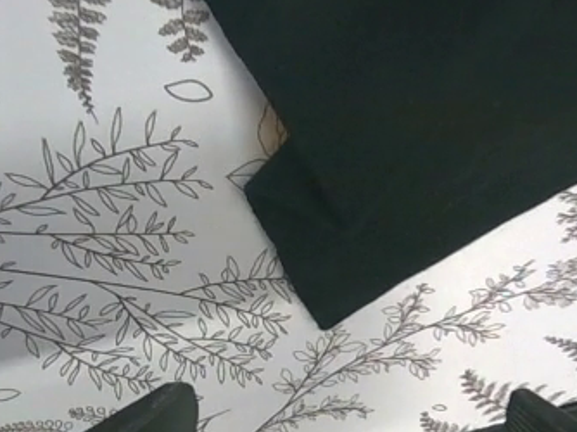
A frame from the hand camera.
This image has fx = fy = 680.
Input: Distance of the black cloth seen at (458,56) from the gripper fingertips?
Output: 3.2 inches
